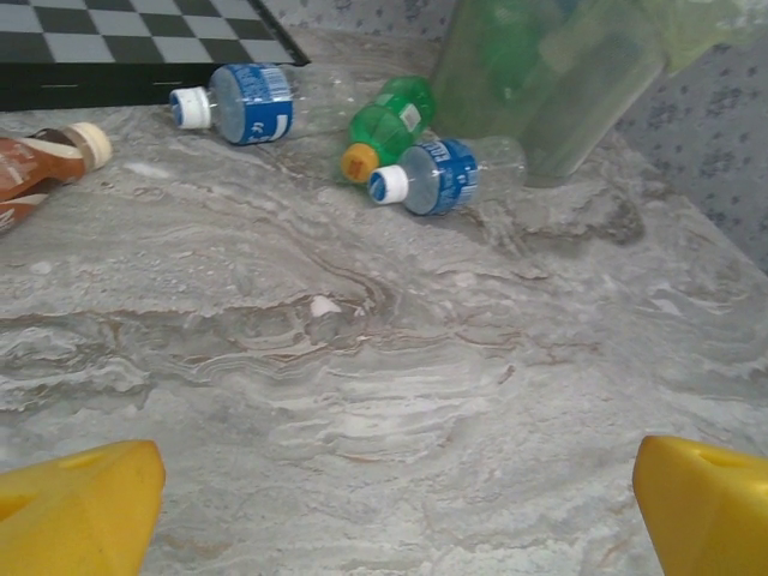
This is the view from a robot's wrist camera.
<question>Which way should the camera pan to bring the blue-labelled bottle seen at column 255, row 102 to the middle of the frame: left or right?</question>
<answer>left</answer>
<question>To centre the blue-labelled bottle seen at column 255, row 102 in the next shot, should the wrist yaw left or right?</question>
<answer>left</answer>
<question>If the brown bottle seen at column 52, row 159 and the white cap seen at column 190, row 105 got mixed up and traded places, where would the brown bottle seen at column 52, row 159 sit relative to the white cap seen at column 190, row 105 afterward, right or left?</question>
<answer>right</answer>
<question>If only the right half of the picture were kept, would the white cap seen at column 190, row 105 be cropped out?</question>
<answer>yes</answer>
